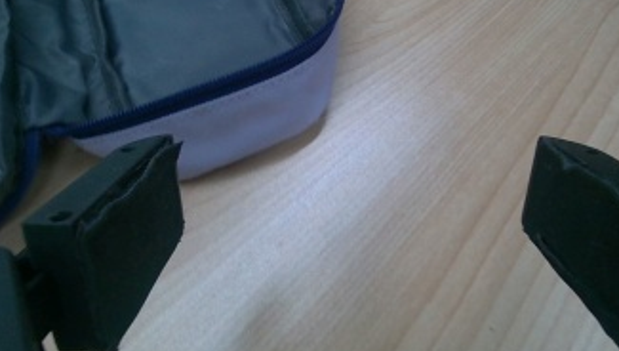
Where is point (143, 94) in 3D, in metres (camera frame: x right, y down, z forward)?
(-0.077, -0.038, 0.195)

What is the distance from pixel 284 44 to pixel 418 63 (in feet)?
0.246

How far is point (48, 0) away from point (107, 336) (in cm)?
20.7

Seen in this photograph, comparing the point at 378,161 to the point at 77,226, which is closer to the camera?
the point at 77,226

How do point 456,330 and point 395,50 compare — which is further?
point 395,50

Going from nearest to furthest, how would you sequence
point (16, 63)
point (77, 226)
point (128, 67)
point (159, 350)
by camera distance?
point (77, 226) < point (159, 350) < point (16, 63) < point (128, 67)

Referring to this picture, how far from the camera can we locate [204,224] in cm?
17.7

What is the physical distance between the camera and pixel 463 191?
7.20 inches

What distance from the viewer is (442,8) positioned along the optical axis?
0.231 meters

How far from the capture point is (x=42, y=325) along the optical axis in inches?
2.68

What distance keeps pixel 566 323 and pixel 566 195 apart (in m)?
0.105

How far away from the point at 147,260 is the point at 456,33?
202 millimetres

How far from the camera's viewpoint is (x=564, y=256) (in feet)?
0.279

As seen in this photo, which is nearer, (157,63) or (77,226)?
(77,226)

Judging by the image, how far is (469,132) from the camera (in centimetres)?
19.6

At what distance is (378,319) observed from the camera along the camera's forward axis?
0.161 meters

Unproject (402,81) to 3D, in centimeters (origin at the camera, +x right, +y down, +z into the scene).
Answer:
(4.8, -4.8, 20.9)

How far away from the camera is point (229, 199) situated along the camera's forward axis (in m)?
0.182

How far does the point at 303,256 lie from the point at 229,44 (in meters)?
0.101

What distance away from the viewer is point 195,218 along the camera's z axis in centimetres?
17.8

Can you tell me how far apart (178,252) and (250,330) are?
43 mm

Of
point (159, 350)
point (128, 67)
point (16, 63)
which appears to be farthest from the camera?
point (128, 67)

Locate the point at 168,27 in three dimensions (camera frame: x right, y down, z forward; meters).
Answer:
(-0.072, -0.076, 0.212)
